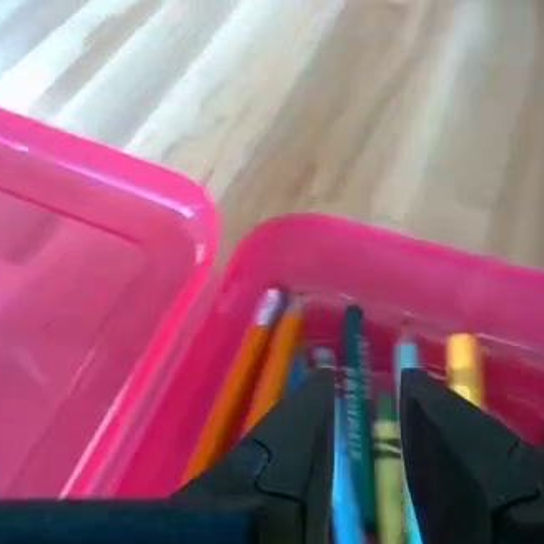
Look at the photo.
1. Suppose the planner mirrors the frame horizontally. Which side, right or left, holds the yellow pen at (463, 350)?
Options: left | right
left
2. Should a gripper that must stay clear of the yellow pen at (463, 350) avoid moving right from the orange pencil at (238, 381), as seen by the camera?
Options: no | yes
yes
